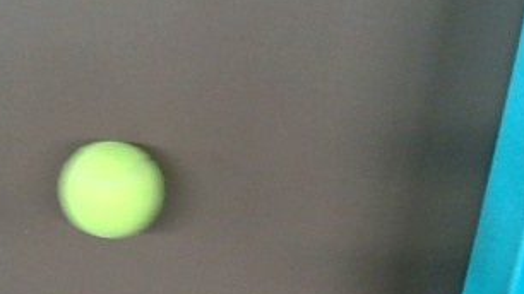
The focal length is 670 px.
How wide must the gripper open to fit around the tennis ball?
A. 72 mm
B. 40 mm
-> A.
How far away does the tennis ball sit from the point where this was shot?
A. 900 mm
B. 1836 mm
C. 441 mm
-> C.
